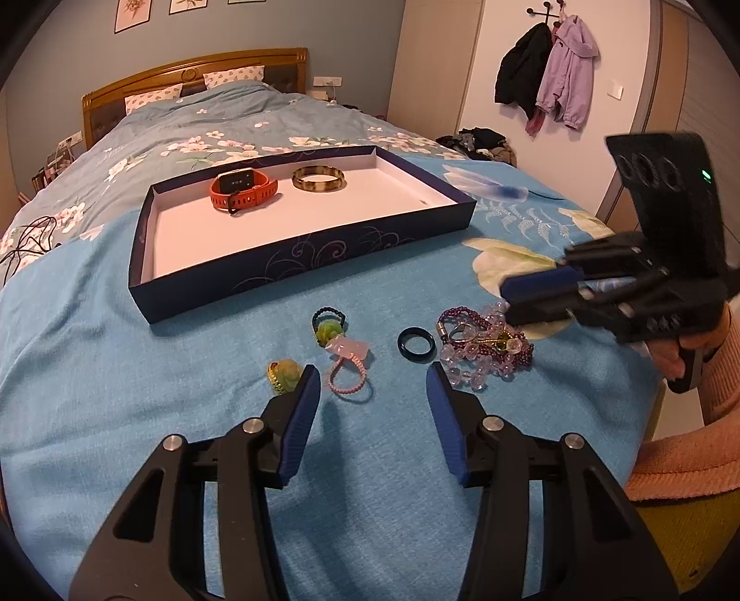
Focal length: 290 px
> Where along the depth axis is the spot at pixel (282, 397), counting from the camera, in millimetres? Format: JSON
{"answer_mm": 93}
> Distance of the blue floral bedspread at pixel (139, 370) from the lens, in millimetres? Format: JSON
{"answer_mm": 119}
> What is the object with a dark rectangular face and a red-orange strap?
It is a watch or fitness band.
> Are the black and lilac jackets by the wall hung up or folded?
They are hung up on hooks.
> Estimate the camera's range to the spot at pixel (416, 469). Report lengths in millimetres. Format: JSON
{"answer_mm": 112}
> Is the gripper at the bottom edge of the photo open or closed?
It is open.
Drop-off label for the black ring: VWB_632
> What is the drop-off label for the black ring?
The drop-off label for the black ring is VWB_632.
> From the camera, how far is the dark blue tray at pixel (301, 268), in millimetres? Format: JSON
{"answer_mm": 192}
